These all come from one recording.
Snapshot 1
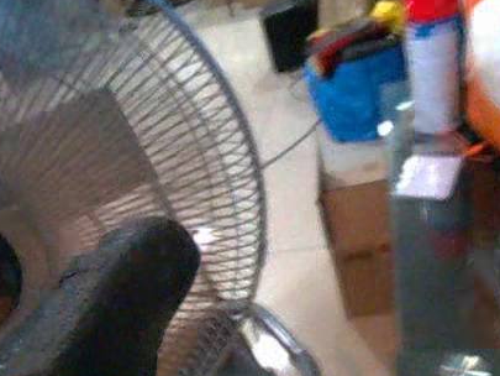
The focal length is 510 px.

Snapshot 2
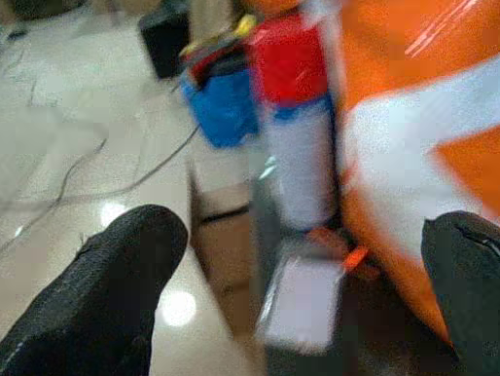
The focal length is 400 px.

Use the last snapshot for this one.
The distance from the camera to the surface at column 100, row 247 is 7.6 cm.
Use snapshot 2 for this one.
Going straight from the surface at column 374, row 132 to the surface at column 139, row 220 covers 17.8 cm.
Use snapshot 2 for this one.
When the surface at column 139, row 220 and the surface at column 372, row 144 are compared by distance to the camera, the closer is the surface at column 139, row 220.
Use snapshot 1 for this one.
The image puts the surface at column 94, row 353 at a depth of 6.7 cm.
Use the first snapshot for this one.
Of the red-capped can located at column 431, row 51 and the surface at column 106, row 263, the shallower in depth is the surface at column 106, row 263.
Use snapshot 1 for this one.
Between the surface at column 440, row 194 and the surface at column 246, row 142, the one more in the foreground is the surface at column 246, row 142.
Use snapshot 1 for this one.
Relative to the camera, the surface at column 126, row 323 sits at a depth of 7.6 cm.
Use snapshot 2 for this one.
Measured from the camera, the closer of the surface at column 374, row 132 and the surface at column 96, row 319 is the surface at column 96, row 319.
